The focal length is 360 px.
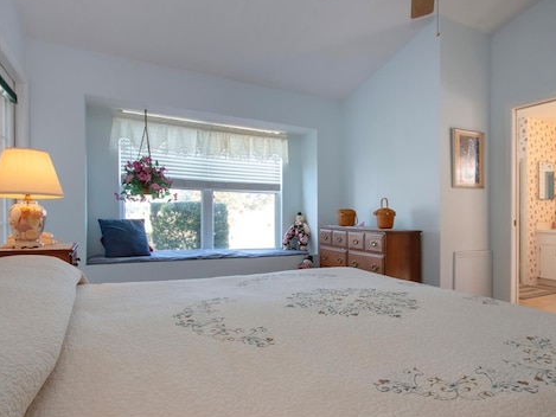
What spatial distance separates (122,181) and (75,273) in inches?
97.2

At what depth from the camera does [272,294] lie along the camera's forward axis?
4.52 ft

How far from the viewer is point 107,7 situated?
8.97ft

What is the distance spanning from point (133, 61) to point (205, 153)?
4.00 ft

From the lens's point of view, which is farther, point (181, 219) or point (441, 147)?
point (181, 219)

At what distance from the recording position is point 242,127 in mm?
4275

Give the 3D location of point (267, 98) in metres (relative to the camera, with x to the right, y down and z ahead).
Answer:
(-0.12, -1.23, 4.02)

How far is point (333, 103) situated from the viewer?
14.9 feet

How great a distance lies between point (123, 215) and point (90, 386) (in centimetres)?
345

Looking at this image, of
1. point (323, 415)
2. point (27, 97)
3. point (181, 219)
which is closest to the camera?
point (323, 415)

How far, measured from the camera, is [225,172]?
4.40m

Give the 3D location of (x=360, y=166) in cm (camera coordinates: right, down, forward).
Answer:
(99, -50, 426)

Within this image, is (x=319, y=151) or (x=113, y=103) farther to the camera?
(x=319, y=151)

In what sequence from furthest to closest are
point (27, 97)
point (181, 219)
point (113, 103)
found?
point (181, 219)
point (113, 103)
point (27, 97)

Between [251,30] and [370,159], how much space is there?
190 centimetres

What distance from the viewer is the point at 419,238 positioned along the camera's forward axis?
3.45 m

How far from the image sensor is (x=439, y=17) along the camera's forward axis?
3.25 m

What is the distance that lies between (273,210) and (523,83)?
9.85 ft

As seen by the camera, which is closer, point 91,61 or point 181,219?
point 91,61

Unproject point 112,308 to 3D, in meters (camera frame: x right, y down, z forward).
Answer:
(-0.53, 0.32, 1.15)

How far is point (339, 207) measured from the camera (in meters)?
4.56

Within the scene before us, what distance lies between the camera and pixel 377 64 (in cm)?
390

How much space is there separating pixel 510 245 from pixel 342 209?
5.88 ft
